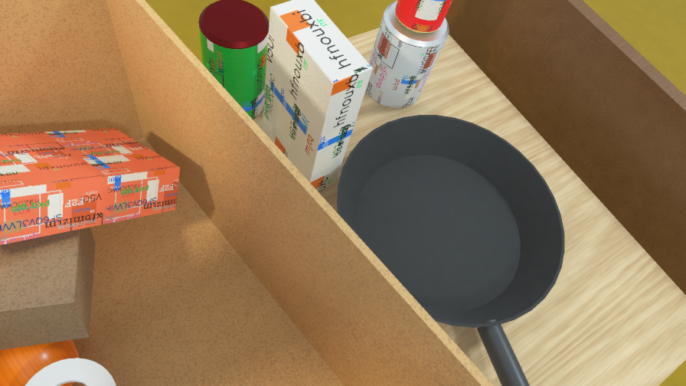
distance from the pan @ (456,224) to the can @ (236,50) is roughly 29.0cm
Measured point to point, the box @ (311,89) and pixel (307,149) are 7.5cm apart.
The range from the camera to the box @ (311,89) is 40.9cm.
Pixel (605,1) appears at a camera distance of 199.7cm.
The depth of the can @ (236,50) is 46.2cm.
